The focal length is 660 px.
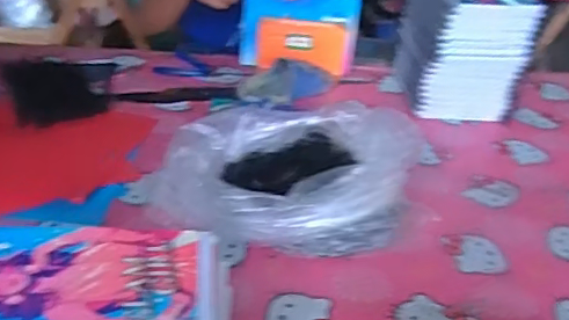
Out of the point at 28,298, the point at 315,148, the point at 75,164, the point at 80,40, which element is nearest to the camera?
the point at 28,298

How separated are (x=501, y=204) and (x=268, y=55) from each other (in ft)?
1.77

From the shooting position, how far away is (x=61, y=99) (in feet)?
3.57

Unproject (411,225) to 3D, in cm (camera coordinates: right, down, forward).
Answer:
(16.5, 8.5, 85.1)

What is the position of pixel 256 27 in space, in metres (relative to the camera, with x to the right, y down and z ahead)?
(-0.052, -0.247, 1.229)

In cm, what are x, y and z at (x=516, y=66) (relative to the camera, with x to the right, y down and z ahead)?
(39.3, -15.8, 112.4)

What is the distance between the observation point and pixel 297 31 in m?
1.23

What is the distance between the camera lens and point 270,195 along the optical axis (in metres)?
0.74

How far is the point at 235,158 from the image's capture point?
90.5 cm

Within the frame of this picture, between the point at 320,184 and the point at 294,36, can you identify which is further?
the point at 294,36

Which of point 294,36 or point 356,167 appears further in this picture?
point 294,36

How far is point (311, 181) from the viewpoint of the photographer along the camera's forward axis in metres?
0.74

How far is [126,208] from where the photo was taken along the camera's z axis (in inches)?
32.87

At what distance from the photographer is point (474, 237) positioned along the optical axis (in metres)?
0.85

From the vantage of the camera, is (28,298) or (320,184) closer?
(28,298)

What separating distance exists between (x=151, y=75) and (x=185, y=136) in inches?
15.26

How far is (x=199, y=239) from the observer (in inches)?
24.06

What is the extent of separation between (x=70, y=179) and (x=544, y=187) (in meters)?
0.68

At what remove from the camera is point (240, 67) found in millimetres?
1279

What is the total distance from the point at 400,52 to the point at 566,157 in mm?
366

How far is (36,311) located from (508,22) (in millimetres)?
876

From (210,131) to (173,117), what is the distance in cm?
21.0

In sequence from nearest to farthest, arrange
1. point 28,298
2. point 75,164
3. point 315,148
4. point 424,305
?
point 28,298, point 424,305, point 315,148, point 75,164
